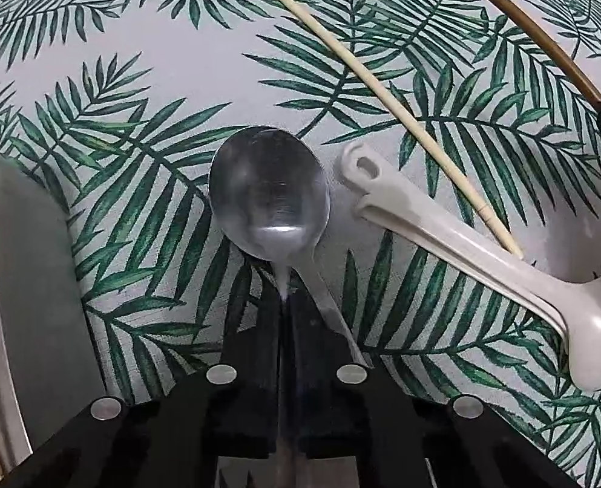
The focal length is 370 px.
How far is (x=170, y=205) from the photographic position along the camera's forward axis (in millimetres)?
142

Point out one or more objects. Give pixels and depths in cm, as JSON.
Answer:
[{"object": "grey container", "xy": [39, 282], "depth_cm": 10.0}, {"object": "cream chopstick", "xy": [384, 95], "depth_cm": 15.6}, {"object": "metal spoon", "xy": [269, 191], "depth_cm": 12.3}]

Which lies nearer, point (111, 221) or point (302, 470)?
point (302, 470)

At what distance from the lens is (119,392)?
12.2 cm

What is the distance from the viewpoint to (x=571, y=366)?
0.12 metres

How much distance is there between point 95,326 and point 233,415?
0.09 meters

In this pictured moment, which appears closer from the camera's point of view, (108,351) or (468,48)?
(108,351)

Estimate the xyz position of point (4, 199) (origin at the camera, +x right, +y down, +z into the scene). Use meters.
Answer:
(-0.093, -0.012, 0.089)

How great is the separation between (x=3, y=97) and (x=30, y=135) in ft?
0.16

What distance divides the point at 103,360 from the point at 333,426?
98 mm

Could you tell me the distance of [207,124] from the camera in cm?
15.2

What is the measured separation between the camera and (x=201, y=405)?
0.237 ft

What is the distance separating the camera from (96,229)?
13.8 centimetres

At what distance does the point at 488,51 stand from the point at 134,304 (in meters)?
0.22

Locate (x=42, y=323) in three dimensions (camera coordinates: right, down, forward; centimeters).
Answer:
(-8.0, 2.7, 9.5)

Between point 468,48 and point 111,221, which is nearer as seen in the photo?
point 111,221

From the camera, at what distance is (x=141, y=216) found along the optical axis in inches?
5.53

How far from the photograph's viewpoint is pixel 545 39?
3.52 inches
